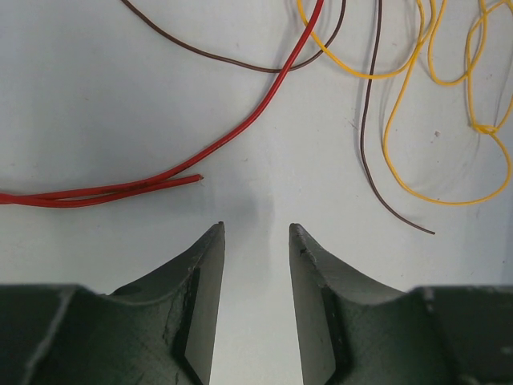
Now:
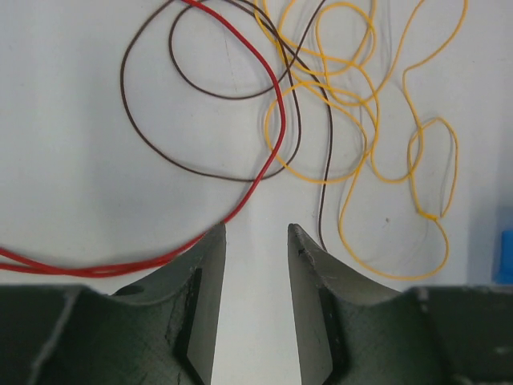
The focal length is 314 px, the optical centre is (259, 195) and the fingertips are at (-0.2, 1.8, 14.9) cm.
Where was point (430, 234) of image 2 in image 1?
[482, 153]
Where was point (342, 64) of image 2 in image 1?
out of view
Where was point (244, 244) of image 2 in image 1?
[267, 160]
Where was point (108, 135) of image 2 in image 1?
out of view
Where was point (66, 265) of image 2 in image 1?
[28, 190]
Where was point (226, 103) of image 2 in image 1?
out of view
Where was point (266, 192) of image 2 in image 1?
[295, 88]
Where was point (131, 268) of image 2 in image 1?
[116, 193]
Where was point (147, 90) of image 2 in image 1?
out of view
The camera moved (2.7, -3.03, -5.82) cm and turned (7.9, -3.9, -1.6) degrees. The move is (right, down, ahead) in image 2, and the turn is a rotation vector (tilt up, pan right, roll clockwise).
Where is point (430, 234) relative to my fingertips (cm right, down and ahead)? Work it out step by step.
Match in image 1: (482, 153)
Lens distortion: small
Without the rotation = (482, 153) rotated by (-7.9, 3.9, 1.6) degrees = (514, 202)
Parallax in x = 514 − 430 = 84 px
Pixels from centre = 514 − 259 = 255 px
Depth = (focal length × move right − pixels from centre × move ahead) ÷ parallax = (314 × 2.7 − 255 × (-5.82)) ÷ 84 = (847.8 − (-1484.1)) ÷ 84 = 2331.9 ÷ 84 = 27.8 cm
Right of the camera = (x − centre x) × depth ÷ focal length = (430 − 259) × 27.8 ÷ 314 = 15.1 cm
Down from the camera = (y − centre y) × depth ÷ focal length = (234 − 195) × 27.8 ÷ 314 = 3.5 cm
From the fingertips = (right, down, depth) − fingertips = (15.1, 3.5, 27.8) − (-0.2, 1.8, 14.9) = (15.3, 1.7, 12.9) cm
If I closed now, would that point be between the fingertips? no
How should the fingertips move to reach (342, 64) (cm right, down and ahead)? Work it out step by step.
Match in image 1: out of view, so can't triangulate
Estimated depth ≈ 24.2 cm
Right of the camera = (x − centre x) × depth ÷ focal length = (342 − 259) × 24.2 ÷ 314 = 6.4 cm
Down from the camera = (y − centre y) × depth ÷ focal length = (64 − 195) × 24.2 ÷ 314 = -10.1 cm
From the fingertips = (right, down, depth) − fingertips = (6.4, -10.1, 24.2) − (-0.2, 1.8, 14.9) = (6.6, -11.9, 9.3) cm
If I closed now, would that point be between the fingertips? no
